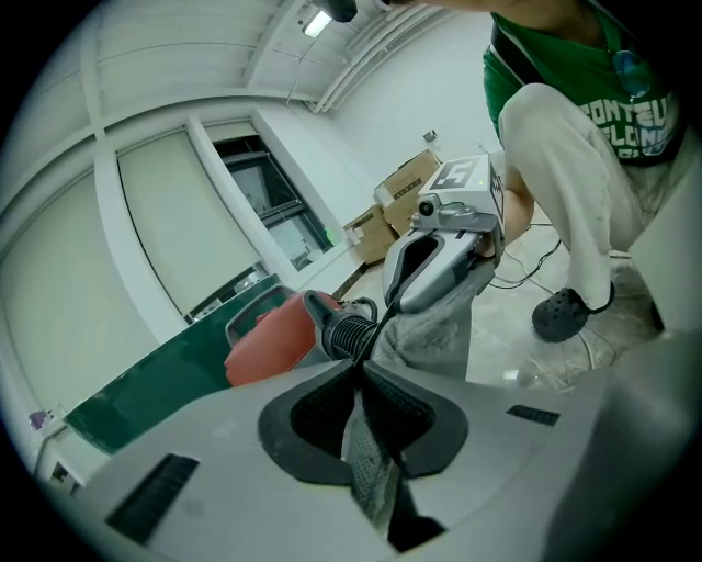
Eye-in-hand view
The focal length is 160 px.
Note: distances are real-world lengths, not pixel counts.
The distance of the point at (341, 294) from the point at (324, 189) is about 1.22 meters.
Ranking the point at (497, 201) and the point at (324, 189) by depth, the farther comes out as the point at (324, 189).
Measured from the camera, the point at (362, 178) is 2.26 meters away.
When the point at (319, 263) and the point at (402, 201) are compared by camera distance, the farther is the point at (319, 263).
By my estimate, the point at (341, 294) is 1.64 meters from the camera.
